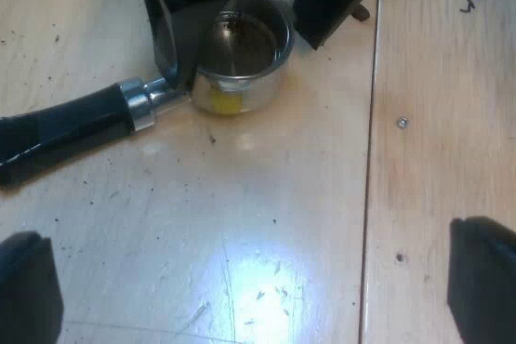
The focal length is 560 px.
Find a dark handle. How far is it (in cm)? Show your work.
Pixel: (16, 148)
Edges: (47, 109), (64, 160)
Span in the image = sqrt((64 - 47)^2 + (160 - 109)^2) = 54 px
Real span ≈ 2.6 cm
Depth = focal length * real span / span in the image = 560 * 2.6 / 54 = 27.0 cm
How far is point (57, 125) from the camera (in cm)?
26.6
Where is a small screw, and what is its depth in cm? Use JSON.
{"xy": [402, 123], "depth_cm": 29.9}
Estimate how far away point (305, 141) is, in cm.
29.4
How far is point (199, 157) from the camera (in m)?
0.289
